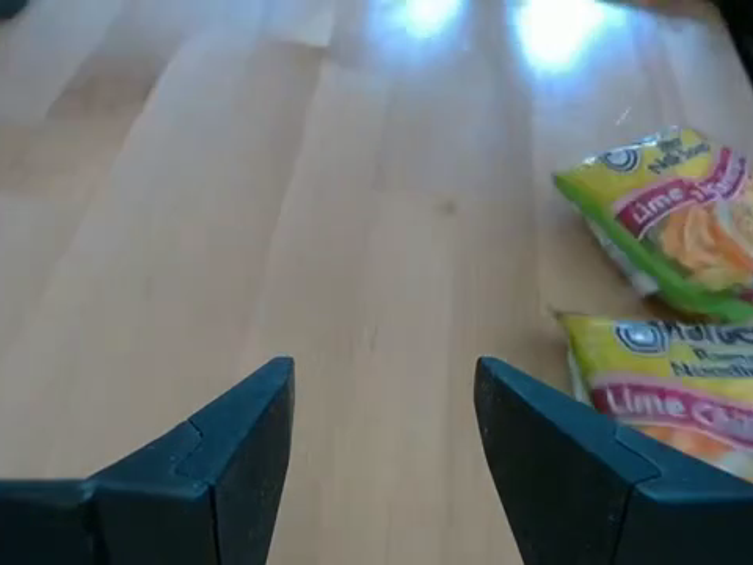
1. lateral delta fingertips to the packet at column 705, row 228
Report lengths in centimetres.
From here, 17.1 centimetres right.
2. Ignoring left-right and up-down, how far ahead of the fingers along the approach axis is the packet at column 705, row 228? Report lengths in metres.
I'd say 0.147 metres.
